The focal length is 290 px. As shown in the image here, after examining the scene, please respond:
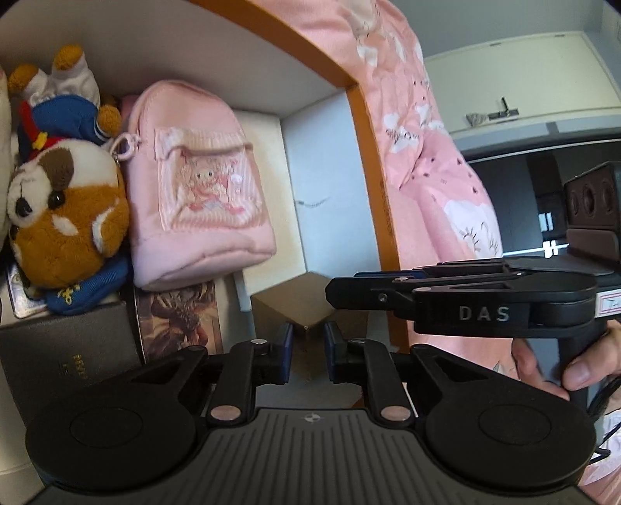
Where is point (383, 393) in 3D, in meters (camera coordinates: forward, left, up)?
(0.067, -0.018, -0.034)

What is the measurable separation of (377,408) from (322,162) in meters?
0.19

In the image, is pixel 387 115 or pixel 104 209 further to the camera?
pixel 387 115

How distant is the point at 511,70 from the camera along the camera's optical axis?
4.766 feet

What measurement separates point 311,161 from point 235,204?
0.340ft

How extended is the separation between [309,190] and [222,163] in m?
0.10

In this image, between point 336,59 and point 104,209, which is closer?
point 104,209

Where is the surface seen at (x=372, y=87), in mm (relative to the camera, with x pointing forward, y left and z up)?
(445, -109, 308)

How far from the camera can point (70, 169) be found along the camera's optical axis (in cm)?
7.8

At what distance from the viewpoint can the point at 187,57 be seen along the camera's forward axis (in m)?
0.12

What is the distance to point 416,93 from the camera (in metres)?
0.75

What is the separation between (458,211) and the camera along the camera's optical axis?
0.43m

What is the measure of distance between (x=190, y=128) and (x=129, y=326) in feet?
0.33

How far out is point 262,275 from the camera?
0.658 ft

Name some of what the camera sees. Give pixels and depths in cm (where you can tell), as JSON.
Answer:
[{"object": "dark book", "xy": [66, 357]}, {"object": "picture card", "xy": [183, 323], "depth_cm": 14.6}]

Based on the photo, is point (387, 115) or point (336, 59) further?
point (387, 115)

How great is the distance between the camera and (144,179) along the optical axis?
0.11 m

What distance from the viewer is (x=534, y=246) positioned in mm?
1559
